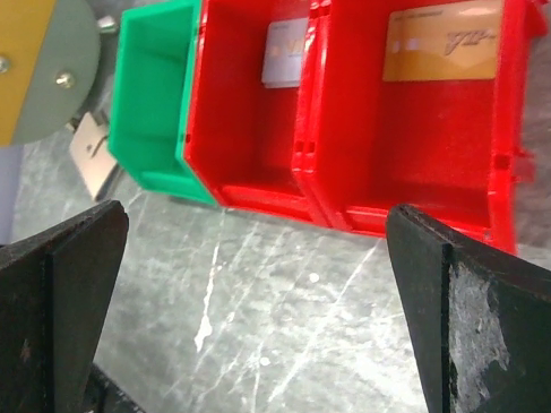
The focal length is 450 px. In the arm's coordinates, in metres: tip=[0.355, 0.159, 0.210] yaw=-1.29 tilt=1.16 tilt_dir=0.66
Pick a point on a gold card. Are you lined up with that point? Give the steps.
Gold card: pixel (447, 42)
Where the gripper would land if it went straight down: (458, 210)
Offset right in the picture ~ 0.000 m
Offset up in the picture ~ 0.116 m
Picture right, in the arm's axes = (cos(yaw), sin(yaw)) = (cos(-1.29), sin(-1.29)) = (0.277, -0.961)
Picture up, in the arm's axes = (-sin(yaw), cos(yaw)) = (0.961, 0.277)
Move = offset right * picture right + offset up * picture up = 0.000 * (0.277, -0.961) + 0.116 * (0.961, 0.277) = (0.111, 0.032) m
Target = tip + move = (0.355, 0.159) + (0.111, 0.032) = (0.466, 0.191) m
Length of the move = sqrt(0.111**2 + 0.032**2) = 0.116 m
Lined up (within 0.02 m)? 0.116 >= 0.02, so no
